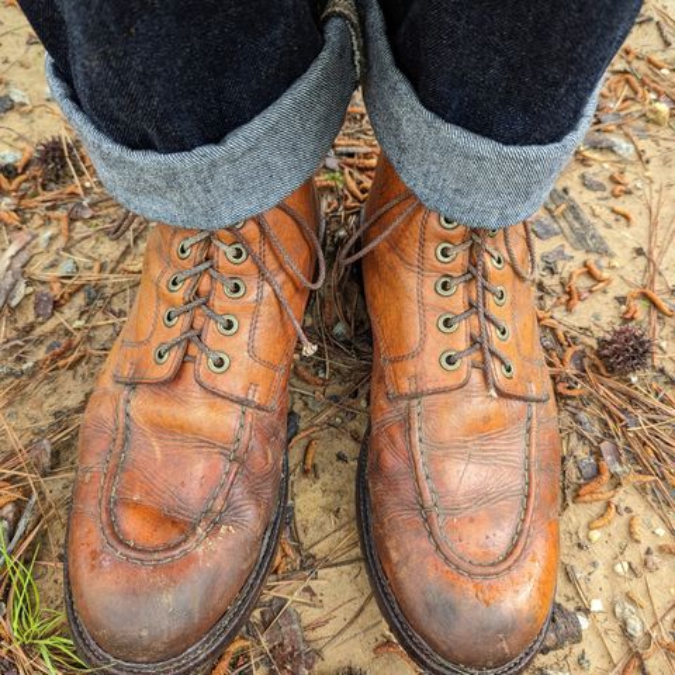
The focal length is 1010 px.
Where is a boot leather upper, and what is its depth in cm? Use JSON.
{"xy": [460, 433], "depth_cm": 58.5}
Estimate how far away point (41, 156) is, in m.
0.801
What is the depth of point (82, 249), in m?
0.766
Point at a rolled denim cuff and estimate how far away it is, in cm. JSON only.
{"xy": [232, 158], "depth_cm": 51.2}
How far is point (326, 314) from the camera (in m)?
0.714
